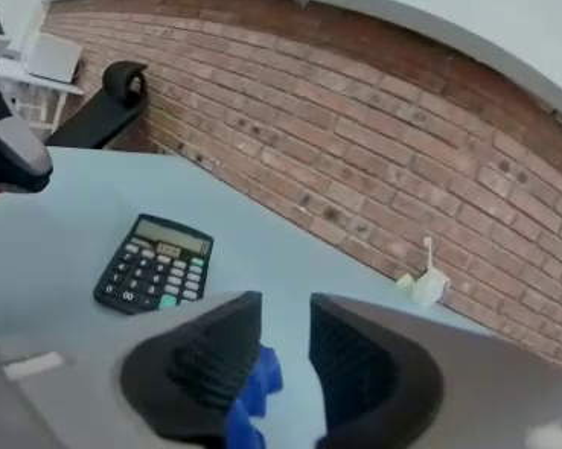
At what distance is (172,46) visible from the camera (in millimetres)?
758

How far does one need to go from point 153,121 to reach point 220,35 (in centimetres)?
45.6

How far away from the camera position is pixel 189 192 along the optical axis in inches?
22.86

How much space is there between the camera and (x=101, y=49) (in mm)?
944

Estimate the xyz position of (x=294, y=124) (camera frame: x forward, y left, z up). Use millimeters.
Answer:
(653, -42, 305)

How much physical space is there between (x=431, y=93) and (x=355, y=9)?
1.109 feet

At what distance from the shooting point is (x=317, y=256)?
0.59 m

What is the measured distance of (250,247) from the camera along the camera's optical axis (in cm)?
49.0

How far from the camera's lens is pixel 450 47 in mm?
447

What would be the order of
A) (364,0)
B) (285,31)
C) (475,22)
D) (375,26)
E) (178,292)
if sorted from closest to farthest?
(178,292) < (475,22) < (364,0) < (375,26) < (285,31)

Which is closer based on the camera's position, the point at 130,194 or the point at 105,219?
the point at 105,219

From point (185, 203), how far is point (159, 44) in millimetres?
870

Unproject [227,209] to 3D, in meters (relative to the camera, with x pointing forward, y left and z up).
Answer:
(0.607, 0.142, 0.039)

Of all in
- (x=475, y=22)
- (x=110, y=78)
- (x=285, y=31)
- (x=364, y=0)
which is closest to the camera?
(x=475, y=22)

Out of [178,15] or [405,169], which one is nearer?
[405,169]

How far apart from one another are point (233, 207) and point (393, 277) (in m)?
0.50

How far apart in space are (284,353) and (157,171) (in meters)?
0.56

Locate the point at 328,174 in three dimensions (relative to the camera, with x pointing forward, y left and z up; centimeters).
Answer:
(65.0, -13.8, 14.4)

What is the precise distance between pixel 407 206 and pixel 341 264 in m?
0.24

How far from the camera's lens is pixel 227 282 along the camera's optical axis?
365 mm

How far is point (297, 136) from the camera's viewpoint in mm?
657

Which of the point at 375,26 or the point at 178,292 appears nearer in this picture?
the point at 178,292

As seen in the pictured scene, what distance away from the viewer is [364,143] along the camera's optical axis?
1.961 feet
